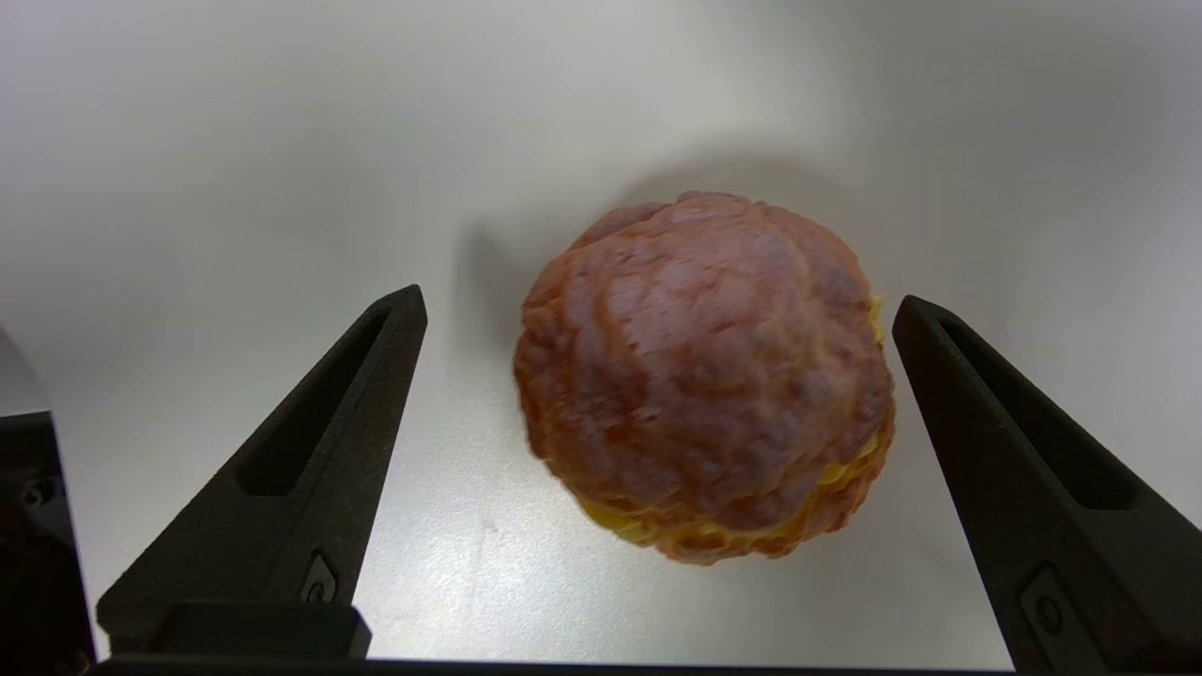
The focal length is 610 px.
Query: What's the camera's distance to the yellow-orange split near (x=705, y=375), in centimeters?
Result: Depth: 9 cm.
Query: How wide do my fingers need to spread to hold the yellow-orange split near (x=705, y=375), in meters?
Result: roughly 0.06 m
